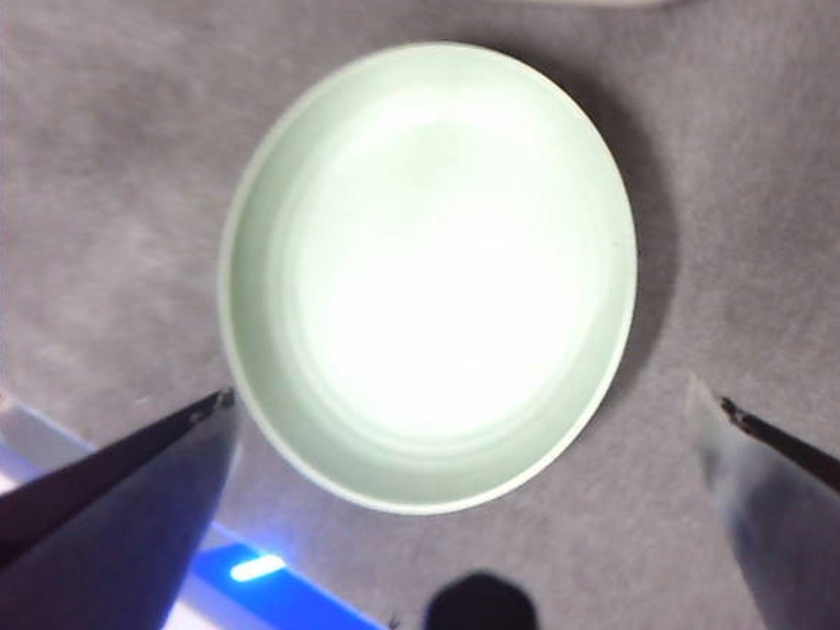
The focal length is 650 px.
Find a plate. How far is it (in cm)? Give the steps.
Location: (427, 283)
Endpoints: (427, 44), (427, 513)
Apparent size = 513 - 44 = 469 px
Real size ≈ 20.0 cm
Depth = focal length · real size / apparent size = 650 · 20.0 / 469 = 27.7 cm
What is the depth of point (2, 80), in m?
0.45
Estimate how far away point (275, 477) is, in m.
0.33
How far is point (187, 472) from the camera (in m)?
0.11
